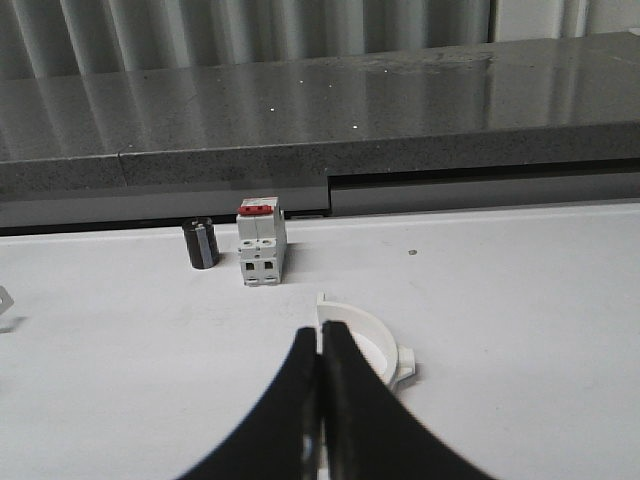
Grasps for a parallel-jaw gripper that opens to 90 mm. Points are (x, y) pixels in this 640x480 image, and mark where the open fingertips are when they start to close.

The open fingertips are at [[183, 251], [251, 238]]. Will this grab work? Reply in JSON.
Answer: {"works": false, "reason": "blocked"}

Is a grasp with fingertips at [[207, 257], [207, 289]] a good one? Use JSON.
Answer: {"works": false, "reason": "finger_hits_object"}

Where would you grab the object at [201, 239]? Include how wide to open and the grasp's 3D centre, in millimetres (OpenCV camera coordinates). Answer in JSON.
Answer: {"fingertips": [[177, 254], [227, 243]], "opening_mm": 52, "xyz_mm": [-118, 22, 510]}

